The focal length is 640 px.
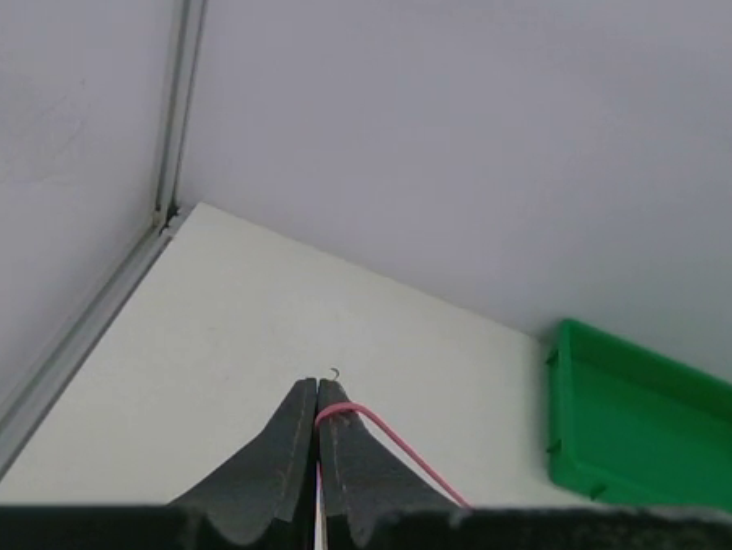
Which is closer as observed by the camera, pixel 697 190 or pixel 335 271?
pixel 697 190

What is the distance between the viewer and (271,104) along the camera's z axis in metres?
0.811

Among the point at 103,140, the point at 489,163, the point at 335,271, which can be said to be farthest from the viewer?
the point at 335,271

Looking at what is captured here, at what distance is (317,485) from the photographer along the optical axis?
0.279ft

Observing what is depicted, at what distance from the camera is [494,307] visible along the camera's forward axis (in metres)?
0.928

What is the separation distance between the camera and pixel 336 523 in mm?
68

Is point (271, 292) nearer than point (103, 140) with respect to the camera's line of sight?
No

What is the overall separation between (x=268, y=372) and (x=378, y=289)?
9.12 inches

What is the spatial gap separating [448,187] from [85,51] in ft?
1.500

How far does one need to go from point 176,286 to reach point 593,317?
0.568 metres

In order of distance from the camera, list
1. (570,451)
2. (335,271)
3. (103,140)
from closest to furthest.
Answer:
1. (103,140)
2. (570,451)
3. (335,271)

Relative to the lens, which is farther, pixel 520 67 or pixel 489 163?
pixel 489 163

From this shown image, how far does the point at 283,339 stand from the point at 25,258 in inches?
12.46

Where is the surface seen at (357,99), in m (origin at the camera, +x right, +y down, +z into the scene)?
(-0.014, -0.211, 0.780)

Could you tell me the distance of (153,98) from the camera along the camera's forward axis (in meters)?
0.733

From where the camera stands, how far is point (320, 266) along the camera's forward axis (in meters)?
0.896

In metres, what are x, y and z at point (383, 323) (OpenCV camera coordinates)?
(0.019, 0.067, 0.854)

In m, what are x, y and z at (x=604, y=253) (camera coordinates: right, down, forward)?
(0.300, -0.026, 0.829)

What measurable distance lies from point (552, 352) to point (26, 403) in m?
0.677

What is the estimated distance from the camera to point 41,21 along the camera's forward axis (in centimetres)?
46.1

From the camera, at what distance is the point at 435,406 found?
2.550 ft

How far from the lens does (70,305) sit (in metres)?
0.703

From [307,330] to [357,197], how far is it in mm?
199
